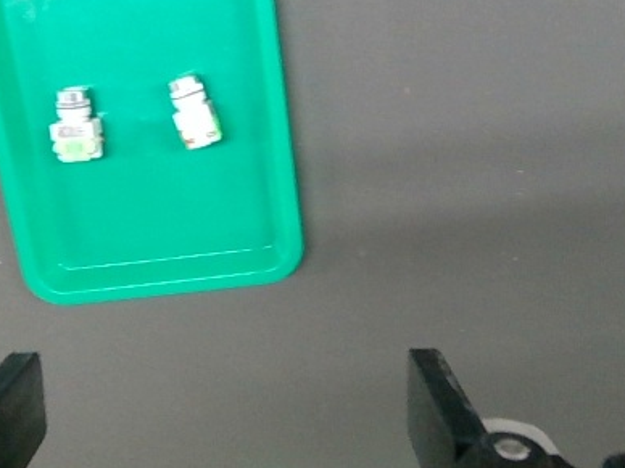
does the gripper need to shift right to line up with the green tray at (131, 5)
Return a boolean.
False

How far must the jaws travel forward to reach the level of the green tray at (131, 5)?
40.3 cm.

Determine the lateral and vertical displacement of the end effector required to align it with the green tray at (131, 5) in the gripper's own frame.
Left by 11.1 cm; up by 16.1 cm.

